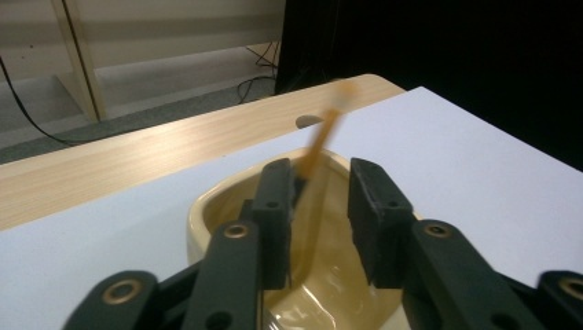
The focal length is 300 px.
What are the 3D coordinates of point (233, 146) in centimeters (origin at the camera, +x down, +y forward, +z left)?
(-2.1, 34.2, 6.8)

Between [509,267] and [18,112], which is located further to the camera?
[18,112]

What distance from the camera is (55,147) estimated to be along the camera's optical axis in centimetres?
110.5

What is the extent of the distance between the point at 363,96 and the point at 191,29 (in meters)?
1.112

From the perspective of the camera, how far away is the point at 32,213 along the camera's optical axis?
0.771 feet

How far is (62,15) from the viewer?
0.978m

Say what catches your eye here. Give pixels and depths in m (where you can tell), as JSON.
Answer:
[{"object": "cup", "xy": [206, 206], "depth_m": 0.113}, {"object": "stick", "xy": [323, 138]}]

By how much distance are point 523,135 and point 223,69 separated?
147.9 cm

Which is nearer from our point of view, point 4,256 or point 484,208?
point 4,256

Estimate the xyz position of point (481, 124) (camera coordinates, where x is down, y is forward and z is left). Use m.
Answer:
(-0.063, 0.458, -0.293)

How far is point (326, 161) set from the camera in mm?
144

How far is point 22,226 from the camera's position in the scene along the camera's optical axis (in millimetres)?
204

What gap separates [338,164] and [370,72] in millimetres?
1181

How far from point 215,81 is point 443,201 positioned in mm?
1558

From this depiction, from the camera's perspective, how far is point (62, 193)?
254mm

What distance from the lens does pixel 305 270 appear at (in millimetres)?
194

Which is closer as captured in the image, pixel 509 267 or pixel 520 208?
pixel 509 267

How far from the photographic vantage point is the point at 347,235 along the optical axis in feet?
0.535
